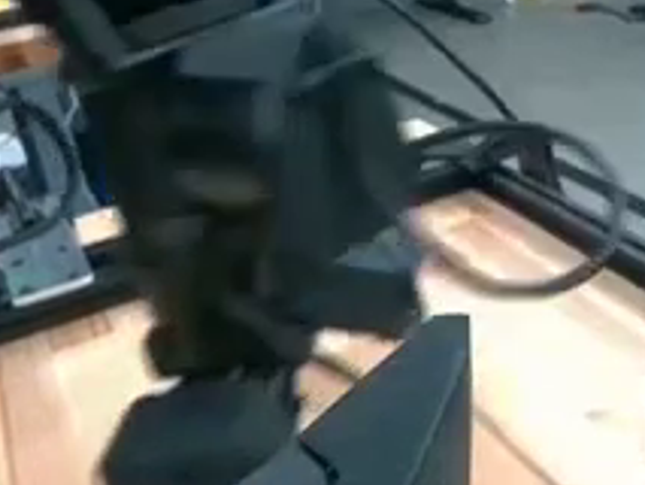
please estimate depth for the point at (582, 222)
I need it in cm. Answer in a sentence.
The z-distance from the camera to the point at (582, 222) is 63.6 centimeters.

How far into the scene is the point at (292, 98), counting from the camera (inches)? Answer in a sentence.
Seen from the camera, the point at (292, 98) lies at a depth of 11.9 inches.

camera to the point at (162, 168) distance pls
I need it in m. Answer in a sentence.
In camera coordinates, the point at (162, 168) has a depth of 0.326 meters.

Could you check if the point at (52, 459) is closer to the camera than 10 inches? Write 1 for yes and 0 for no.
0

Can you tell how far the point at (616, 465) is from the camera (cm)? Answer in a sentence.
The point at (616, 465) has a depth from the camera of 43.9 centimeters.

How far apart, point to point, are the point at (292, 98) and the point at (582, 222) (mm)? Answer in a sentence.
In the real scene, the point at (292, 98) and the point at (582, 222) are separated by 380 millimeters, point to point.

